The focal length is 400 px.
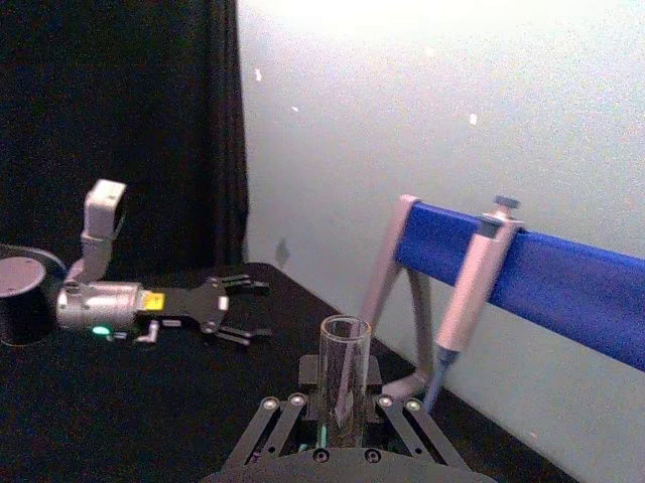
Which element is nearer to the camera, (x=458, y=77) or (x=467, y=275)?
(x=467, y=275)

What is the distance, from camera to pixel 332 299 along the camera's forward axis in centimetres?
79.6

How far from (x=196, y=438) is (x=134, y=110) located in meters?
0.78

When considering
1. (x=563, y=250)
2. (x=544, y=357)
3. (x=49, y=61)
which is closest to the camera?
(x=563, y=250)

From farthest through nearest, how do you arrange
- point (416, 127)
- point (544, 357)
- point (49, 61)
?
point (49, 61) > point (416, 127) > point (544, 357)

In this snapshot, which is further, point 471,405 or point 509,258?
point 471,405

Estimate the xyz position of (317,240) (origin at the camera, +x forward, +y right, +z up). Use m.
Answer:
(0.816, -0.004, 0.002)

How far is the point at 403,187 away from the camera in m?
0.59

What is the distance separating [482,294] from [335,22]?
55.6 cm

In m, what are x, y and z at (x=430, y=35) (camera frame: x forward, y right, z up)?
(0.515, 0.145, 0.270)

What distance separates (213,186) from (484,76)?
77.2 centimetres

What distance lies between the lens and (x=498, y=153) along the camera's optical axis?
0.46 metres

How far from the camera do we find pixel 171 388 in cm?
51.9

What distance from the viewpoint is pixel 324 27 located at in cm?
70.7

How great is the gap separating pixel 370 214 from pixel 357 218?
39 millimetres

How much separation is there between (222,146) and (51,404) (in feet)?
2.36

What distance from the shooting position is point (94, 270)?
39.7cm

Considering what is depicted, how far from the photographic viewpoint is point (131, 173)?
0.95 meters

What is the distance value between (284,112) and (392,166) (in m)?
0.36

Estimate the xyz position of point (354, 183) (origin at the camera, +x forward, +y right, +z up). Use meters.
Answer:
(0.692, 0.060, 0.102)

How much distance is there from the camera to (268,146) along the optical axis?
0.95 metres

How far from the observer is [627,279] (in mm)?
264

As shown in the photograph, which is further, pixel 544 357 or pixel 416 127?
pixel 416 127
